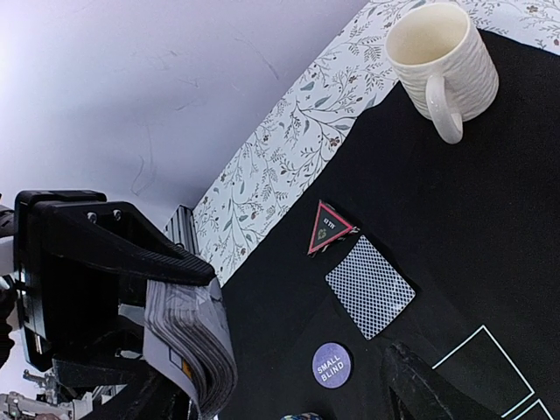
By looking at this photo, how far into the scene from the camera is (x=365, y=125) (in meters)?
0.34

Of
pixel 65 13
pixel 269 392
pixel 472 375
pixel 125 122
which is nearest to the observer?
pixel 472 375

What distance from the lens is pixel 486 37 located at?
24.5 cm

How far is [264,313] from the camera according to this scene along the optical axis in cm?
36.0

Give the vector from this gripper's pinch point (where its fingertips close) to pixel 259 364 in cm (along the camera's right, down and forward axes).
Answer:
(-2.9, 14.1, 24.2)

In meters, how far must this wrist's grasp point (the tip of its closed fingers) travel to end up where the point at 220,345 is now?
0.02

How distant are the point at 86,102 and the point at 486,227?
633 mm

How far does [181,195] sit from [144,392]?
64.5 centimetres

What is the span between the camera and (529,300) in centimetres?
16.0

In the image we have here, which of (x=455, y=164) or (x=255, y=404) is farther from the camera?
(x=255, y=404)

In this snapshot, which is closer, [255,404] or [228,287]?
[255,404]

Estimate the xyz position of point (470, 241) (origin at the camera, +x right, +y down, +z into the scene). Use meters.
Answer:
(0.157, 0.027, 0.214)

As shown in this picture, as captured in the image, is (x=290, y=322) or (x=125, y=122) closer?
(x=290, y=322)

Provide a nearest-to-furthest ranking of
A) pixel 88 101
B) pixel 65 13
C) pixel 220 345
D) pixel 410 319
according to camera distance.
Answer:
pixel 220 345, pixel 410 319, pixel 65 13, pixel 88 101

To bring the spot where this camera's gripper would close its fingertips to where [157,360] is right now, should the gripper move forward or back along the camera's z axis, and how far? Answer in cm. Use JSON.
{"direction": "back", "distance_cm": 1.8}

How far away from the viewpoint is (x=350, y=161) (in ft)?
1.13

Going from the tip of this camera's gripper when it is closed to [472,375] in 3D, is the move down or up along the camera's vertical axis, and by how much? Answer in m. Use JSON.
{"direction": "down", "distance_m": 0.076}

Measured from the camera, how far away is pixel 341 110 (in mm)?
392

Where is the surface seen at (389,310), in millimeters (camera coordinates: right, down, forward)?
(97, 91, 245)

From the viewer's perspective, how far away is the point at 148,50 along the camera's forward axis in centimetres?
44.3

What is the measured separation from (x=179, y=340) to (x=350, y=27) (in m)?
0.53

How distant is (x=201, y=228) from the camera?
56.4 centimetres

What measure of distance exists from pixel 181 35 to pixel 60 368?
0.52 metres

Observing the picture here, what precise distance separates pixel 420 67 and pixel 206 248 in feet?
1.46

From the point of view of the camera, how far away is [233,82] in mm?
538

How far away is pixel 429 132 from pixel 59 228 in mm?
313

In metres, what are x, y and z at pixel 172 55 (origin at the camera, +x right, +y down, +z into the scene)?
(-0.196, -0.276, 0.466)
